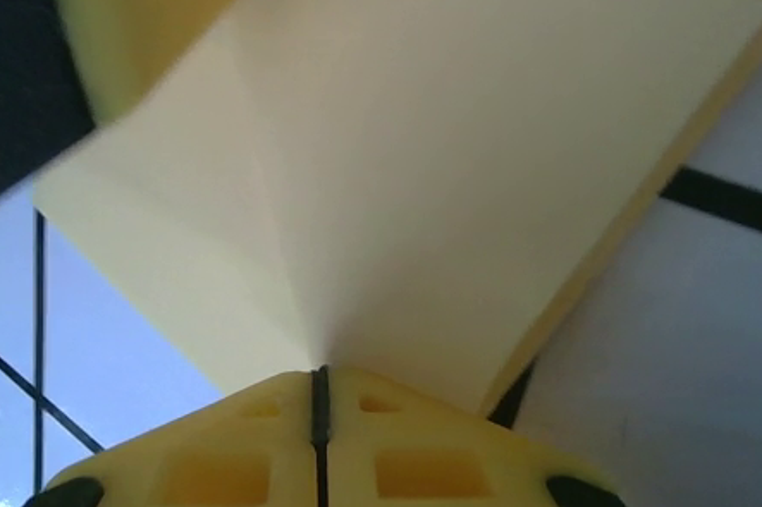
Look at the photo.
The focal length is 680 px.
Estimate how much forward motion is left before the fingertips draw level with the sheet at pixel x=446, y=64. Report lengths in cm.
Roughly 1.0 cm.
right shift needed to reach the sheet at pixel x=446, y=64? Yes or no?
Yes.
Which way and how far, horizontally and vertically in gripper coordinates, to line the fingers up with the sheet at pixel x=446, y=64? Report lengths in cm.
Right by 1.5 cm, then up by 4.6 cm.
